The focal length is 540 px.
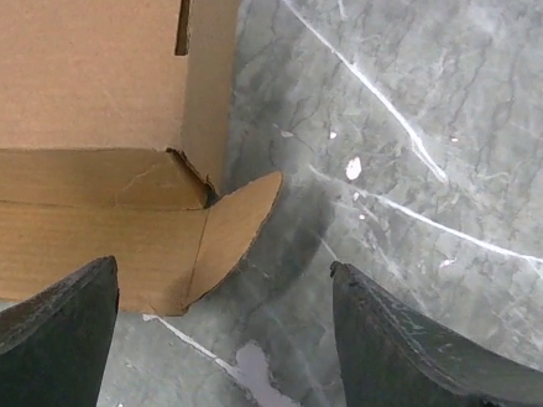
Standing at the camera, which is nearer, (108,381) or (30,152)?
(30,152)

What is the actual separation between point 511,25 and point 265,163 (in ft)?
0.357

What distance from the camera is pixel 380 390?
0.308ft

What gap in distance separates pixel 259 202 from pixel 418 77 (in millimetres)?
85

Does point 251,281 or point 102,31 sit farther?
point 251,281

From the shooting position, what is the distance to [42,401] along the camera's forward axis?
0.092 meters

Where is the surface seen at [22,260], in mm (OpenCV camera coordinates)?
(-87, 20, 182)

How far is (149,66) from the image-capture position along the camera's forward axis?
16.0cm

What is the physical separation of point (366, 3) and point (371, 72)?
3.1cm

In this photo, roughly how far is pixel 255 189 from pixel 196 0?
0.063m

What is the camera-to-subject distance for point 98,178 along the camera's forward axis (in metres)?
0.173

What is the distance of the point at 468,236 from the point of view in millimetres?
189

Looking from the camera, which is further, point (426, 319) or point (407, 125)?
point (407, 125)

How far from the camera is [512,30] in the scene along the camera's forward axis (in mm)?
209

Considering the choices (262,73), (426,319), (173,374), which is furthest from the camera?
(262,73)

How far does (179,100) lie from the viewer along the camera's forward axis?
0.511 ft

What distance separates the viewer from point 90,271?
0.413ft

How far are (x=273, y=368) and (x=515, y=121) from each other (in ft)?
0.408

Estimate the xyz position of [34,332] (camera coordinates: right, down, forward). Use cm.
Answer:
(-4.1, 2.2, 8.9)

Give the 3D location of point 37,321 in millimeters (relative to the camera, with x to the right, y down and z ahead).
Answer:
(-42, 21, 93)

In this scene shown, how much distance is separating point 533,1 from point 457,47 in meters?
0.035

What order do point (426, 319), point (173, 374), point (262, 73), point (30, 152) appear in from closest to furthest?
1. point (426, 319)
2. point (30, 152)
3. point (173, 374)
4. point (262, 73)

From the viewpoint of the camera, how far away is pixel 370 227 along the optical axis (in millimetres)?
193
